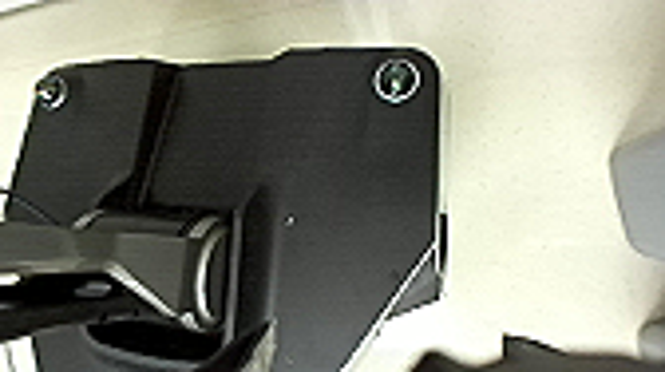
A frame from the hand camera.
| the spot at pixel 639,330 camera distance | 23.0 in. |
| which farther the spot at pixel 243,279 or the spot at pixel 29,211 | The spot at pixel 29,211. |
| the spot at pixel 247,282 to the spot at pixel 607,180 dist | 24.6 in. |
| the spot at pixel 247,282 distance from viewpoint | 16.1 in. |
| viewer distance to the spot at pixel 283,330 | 15.8 in. |
